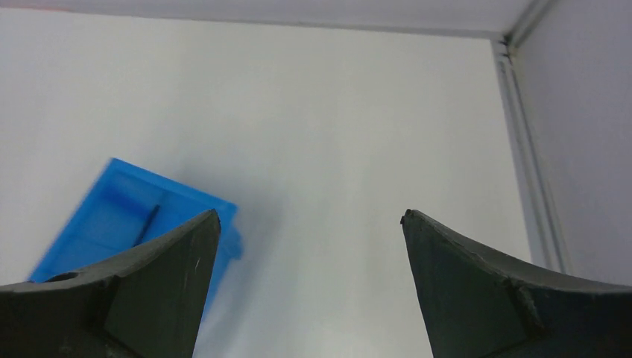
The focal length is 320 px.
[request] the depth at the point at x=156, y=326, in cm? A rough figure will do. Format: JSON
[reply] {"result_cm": 9}
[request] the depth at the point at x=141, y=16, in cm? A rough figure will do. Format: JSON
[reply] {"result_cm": 55}
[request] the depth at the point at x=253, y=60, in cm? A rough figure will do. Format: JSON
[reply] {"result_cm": 54}
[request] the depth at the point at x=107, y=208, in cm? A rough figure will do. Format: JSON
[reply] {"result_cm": 35}
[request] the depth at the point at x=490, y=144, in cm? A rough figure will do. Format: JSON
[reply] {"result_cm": 50}
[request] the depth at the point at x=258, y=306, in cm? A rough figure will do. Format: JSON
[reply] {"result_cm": 40}
